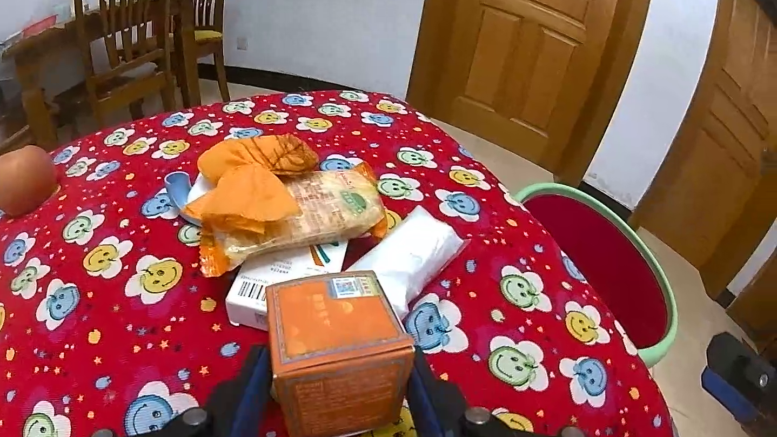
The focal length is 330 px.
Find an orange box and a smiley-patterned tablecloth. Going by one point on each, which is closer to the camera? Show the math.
Orange box: pixel (337, 351), depth ≈ 9.7 cm
Smiley-patterned tablecloth: pixel (74, 332), depth ≈ 14.3 cm
Compare the depths: 9.7 < 14.3
Answer: orange box
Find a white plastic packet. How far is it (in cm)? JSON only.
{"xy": [417, 250], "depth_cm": 16.9}
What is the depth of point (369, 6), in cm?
125.4
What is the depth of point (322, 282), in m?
0.122
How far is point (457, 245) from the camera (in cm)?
17.9
